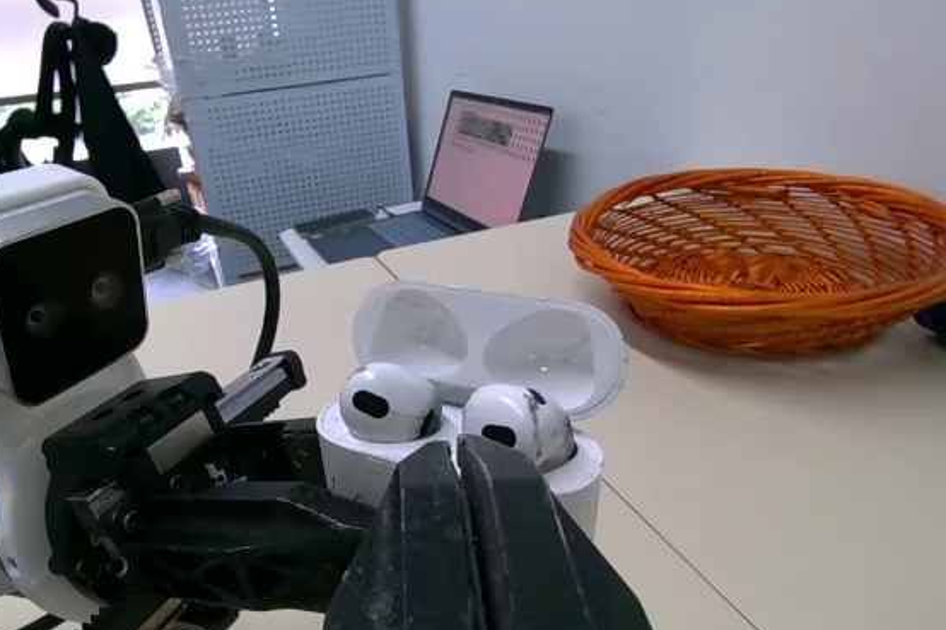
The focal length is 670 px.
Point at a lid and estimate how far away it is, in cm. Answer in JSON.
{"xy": [458, 337], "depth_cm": 14.0}
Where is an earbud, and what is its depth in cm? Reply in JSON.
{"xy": [390, 405], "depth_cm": 12.8}
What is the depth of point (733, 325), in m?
0.465
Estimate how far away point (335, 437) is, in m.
0.131
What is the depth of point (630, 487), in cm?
39.1
